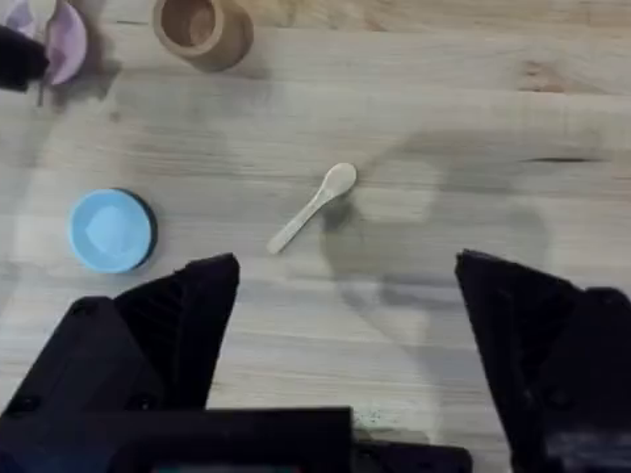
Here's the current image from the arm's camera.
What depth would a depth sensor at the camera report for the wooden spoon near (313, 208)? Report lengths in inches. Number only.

17.3

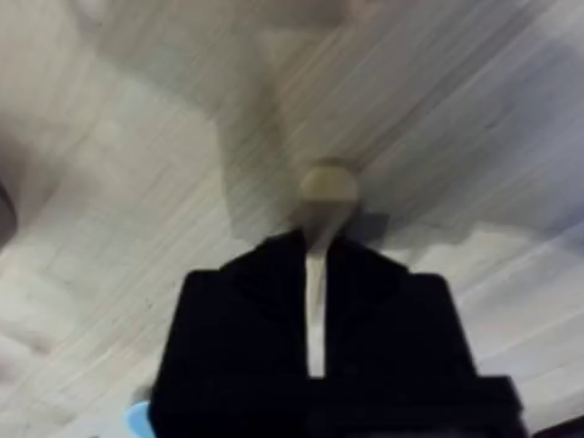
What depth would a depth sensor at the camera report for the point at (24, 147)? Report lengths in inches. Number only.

7.3

